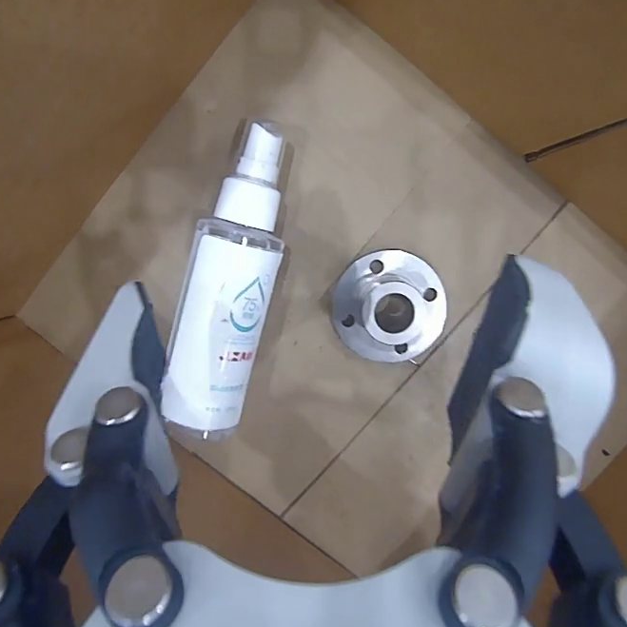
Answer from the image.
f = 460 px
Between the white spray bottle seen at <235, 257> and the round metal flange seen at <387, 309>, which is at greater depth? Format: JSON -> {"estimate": "round metal flange"}
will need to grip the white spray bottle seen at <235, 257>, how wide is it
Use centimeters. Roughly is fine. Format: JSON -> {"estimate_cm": 4}
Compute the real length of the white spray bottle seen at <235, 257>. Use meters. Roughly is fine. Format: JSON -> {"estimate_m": 0.13}
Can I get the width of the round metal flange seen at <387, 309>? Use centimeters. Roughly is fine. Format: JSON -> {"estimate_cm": 6}
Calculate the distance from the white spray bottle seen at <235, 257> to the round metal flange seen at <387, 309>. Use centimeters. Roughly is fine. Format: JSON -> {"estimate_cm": 8}
